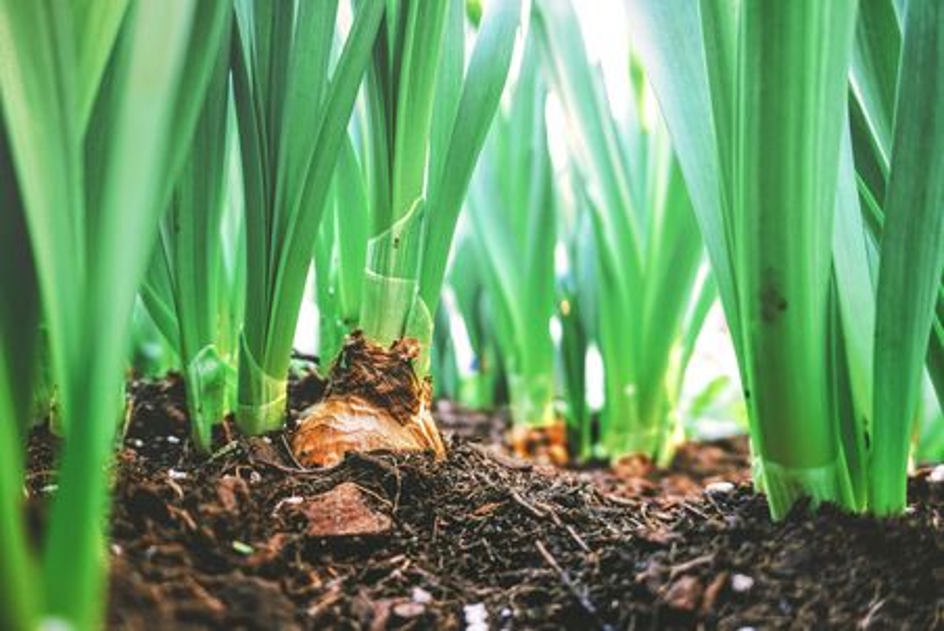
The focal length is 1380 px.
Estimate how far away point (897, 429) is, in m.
0.35
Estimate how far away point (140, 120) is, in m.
0.27
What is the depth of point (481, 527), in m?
0.39
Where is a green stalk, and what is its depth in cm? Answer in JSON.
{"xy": [201, 262], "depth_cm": 41.1}
